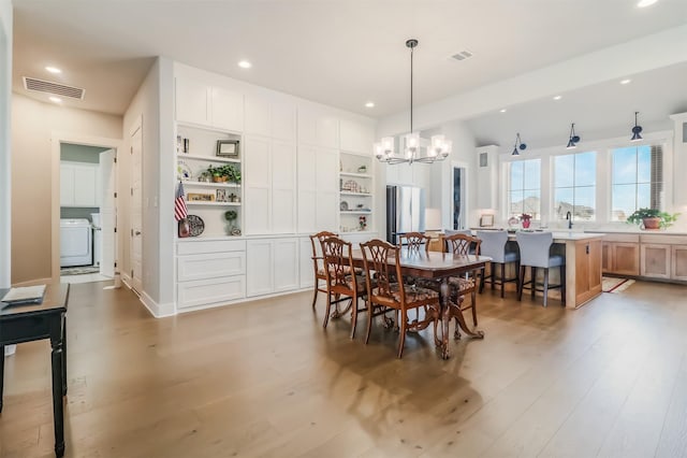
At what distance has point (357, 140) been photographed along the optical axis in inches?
239

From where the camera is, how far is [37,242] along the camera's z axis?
5281 mm

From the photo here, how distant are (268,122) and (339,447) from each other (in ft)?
14.1

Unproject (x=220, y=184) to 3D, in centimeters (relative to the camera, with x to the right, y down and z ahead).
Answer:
(-164, -59, 446)

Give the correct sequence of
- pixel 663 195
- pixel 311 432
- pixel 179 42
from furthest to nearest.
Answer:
pixel 663 195
pixel 179 42
pixel 311 432

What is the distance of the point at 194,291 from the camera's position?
4.19 m

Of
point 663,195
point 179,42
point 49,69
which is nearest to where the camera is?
point 179,42

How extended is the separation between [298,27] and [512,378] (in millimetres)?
3559

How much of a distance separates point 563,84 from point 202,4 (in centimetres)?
395

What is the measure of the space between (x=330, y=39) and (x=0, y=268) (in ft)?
11.4

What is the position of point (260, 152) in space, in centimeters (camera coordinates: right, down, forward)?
(-119, -110, 480)

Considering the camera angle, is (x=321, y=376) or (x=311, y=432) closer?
(x=311, y=432)

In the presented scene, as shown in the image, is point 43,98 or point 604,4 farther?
point 43,98

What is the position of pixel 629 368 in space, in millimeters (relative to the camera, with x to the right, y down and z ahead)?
(2178, 1059, 2553)

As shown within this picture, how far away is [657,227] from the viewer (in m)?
5.94

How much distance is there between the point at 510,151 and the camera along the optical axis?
316 inches

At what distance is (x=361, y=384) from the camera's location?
232 centimetres

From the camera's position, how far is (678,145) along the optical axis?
5.74 m

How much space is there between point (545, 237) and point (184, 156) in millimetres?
4718

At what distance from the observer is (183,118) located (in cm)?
412

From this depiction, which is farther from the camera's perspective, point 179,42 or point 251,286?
point 251,286

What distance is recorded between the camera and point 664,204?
610 centimetres

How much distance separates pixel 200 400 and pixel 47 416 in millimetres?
829
